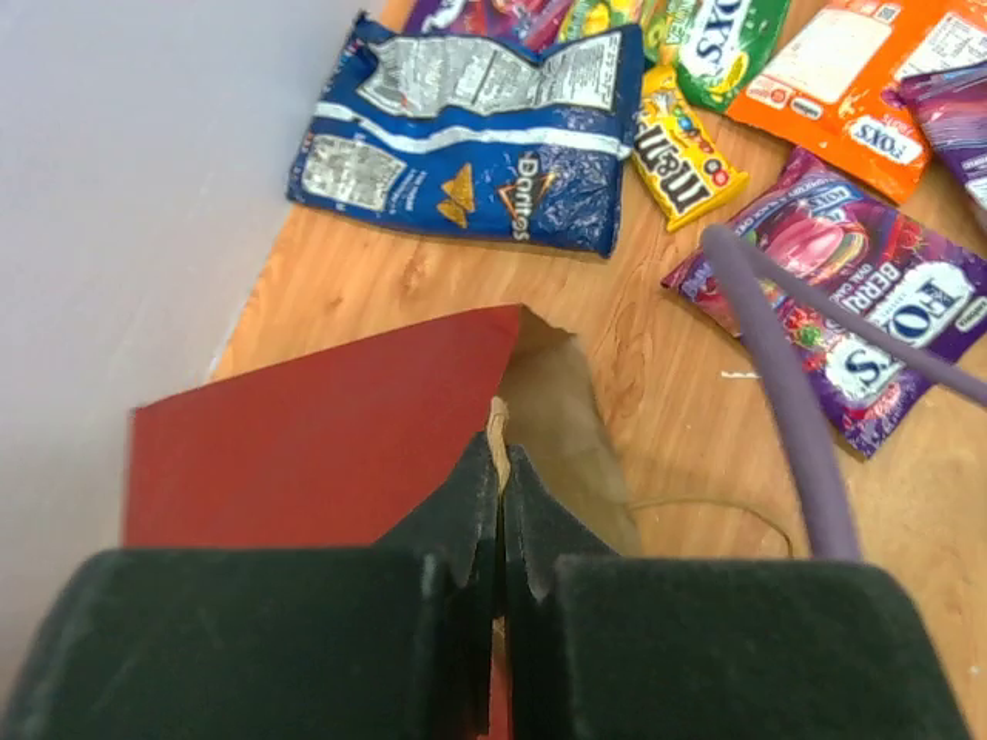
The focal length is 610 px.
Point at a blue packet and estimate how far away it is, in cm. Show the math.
Location: (474, 137)
Opposite edges: (452, 235), (477, 38)
Size in the image = sqrt((477 - 452)**2 + (235 - 38)**2) = 199 px
Real size ~ 15.7 cm
Distance from the camera = focal length * real size / size in the image = 610 * 15.7 / 199 = 48.1 cm
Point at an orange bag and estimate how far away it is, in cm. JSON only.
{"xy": [824, 96], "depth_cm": 41.0}
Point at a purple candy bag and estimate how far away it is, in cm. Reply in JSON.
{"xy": [879, 262], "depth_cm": 35.7}
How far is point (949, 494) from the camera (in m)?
0.337
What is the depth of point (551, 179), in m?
0.429
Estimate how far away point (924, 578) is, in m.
0.329
